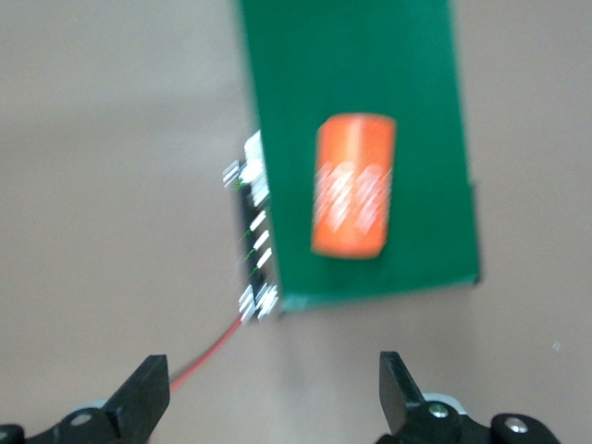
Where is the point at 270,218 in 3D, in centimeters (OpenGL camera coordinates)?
(-2.1, 0.5, -26.1)

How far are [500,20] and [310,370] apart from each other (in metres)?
0.363

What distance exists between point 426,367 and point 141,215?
0.308m

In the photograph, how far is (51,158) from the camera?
324 millimetres

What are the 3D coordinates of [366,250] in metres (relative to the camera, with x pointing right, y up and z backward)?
(0.047, -0.017, -0.247)

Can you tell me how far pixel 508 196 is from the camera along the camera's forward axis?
0.330 meters

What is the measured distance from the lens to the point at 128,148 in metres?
0.323

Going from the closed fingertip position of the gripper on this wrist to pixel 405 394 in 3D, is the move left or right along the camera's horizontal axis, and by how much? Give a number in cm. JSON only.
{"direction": "right", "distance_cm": 4.5}

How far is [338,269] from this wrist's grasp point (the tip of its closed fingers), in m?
0.114

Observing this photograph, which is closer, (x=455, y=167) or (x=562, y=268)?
(x=455, y=167)

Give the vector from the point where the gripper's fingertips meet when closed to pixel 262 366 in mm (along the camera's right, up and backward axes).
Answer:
(-25, -74, -182)

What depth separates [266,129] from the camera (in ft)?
0.829

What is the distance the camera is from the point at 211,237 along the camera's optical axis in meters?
0.332

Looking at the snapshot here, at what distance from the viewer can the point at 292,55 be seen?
0.247 meters

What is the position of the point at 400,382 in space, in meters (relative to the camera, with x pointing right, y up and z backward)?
(0.035, -0.054, -0.123)

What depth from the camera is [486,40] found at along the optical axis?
12.39 inches

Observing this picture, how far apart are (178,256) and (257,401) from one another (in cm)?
16.1

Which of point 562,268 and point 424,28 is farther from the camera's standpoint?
point 562,268

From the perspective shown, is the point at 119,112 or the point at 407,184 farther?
the point at 119,112

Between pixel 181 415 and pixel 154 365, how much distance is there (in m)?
0.258

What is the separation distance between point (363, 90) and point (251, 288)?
0.541 feet

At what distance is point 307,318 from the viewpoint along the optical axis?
0.341 metres

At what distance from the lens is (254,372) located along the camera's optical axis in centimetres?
34.6

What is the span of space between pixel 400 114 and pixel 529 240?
0.191 m

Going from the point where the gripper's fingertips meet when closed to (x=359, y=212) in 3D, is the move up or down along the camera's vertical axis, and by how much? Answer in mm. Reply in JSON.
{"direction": "up", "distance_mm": 71}
